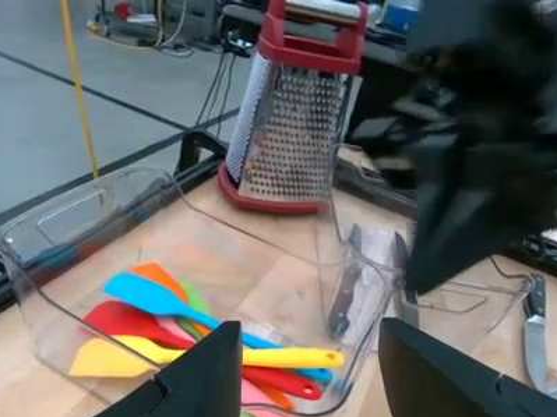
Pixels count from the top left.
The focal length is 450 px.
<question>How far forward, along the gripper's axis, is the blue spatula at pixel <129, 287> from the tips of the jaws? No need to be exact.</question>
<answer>Only counting the approach direction, the blue spatula at pixel <129, 287> is forward of the fingertip plane by 26 centimetres.</answer>
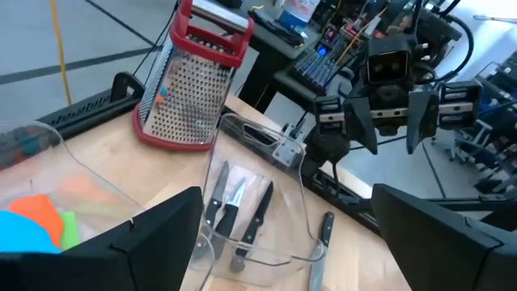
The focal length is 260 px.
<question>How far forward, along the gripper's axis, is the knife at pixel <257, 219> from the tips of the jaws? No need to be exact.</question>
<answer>Only counting the approach direction, the knife at pixel <257, 219> is forward of the fingertip plane by 28 centimetres.</answer>
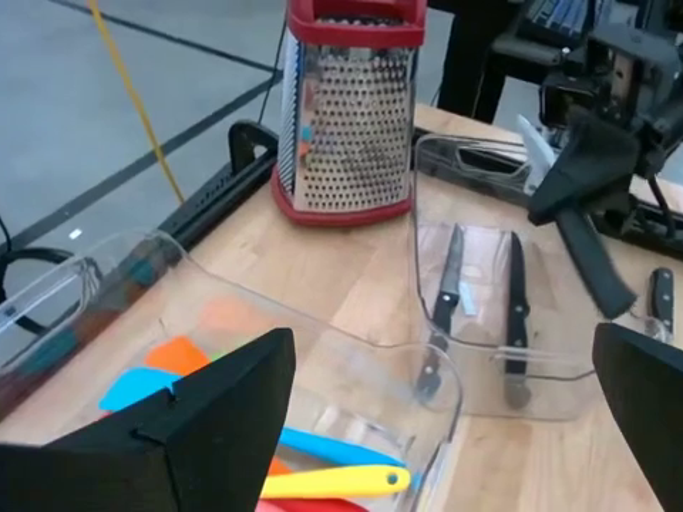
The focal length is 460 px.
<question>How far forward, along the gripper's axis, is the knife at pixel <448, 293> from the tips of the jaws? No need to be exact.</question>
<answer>Only counting the approach direction, the knife at pixel <448, 293> is forward of the fingertip plane by 31 centimetres.</answer>
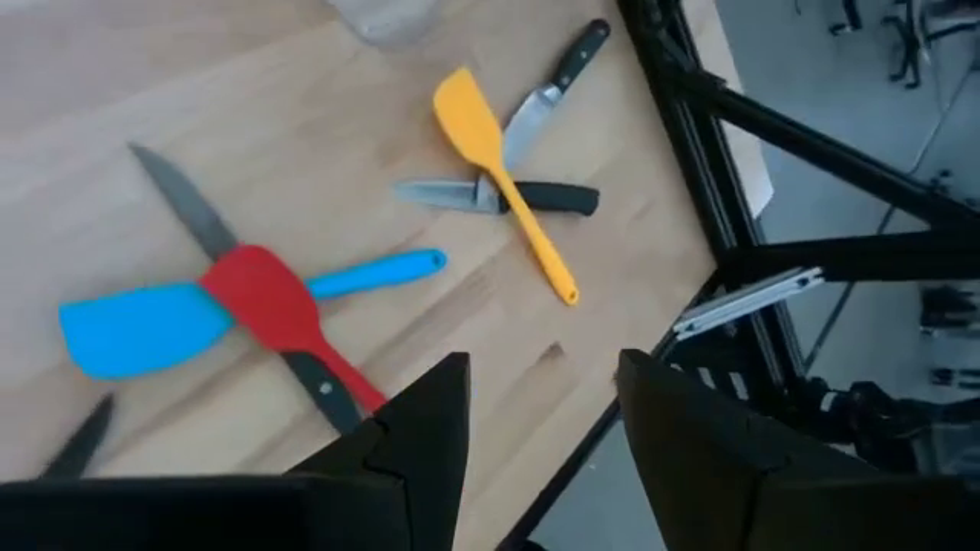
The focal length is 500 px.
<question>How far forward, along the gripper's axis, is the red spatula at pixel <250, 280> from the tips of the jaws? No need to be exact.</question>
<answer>Only counting the approach direction, the red spatula at pixel <250, 280> is forward of the fingertip plane by 15 centimetres.</answer>
